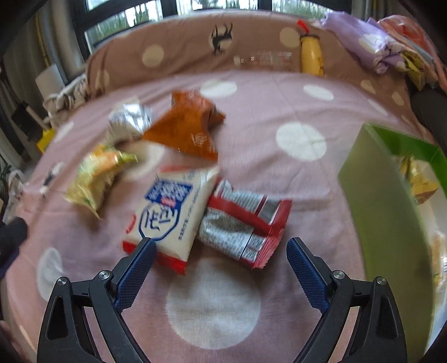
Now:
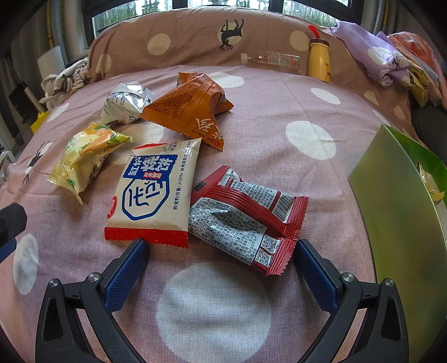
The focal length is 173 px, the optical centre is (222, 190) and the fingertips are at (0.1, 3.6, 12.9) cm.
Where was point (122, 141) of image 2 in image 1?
[128, 161]
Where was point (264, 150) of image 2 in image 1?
[254, 158]
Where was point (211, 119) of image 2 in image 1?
[204, 134]
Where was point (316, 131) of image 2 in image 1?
[306, 132]
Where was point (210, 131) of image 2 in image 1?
[204, 146]
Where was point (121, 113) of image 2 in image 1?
[124, 133]
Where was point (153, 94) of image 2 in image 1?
[152, 111]
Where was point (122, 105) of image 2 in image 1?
[125, 127]
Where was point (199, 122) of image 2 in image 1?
[193, 138]
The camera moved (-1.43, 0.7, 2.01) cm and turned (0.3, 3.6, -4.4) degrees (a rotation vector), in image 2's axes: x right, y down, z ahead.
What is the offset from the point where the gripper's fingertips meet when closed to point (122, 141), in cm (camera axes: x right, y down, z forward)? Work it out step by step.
Match in image 1: (128, 161)
Lens distortion: too large to triangulate
Estimated depth ≈ 13.5 cm
Right of the camera ≈ -9.2 cm
Down from the camera ≈ -4.5 cm
From the fingertips = (right, down, depth) - fingertips = (-9.2, -4.5, 13.5) - (0.1, 3.6, 12.9) = (-9.3, -8.1, 0.6) cm
Would the fingertips close on that exact spot? no
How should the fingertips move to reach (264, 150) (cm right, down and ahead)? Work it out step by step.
Match in image 1: (254, 158)
Lens distortion: small
Corrected for the turn = (254, 158) rotated by (-0.3, -3.6, 4.4) degrees = (245, 161)
Parallax in x = 245 - 264 = -19 px
Pixels from centre = 245 - 222 = 23 px
Depth = (focal length × move right - pixels from centre × move ahead) / parallax = (173 × (-1.43) - 23 × 2.01) / (-19) = (-247.39 - 46.23) / (-19) = -293.62 / (-19) = 15.5 cm
Right of the camera ≈ 3.9 cm
Down from the camera ≈ -3.7 cm
From the fingertips = (right, down, depth) - fingertips = (3.9, -3.7, 15.5) - (0.1, 3.6, 12.9) = (3.8, -7.3, 2.6) cm
Would the fingertips close on that exact spot? no
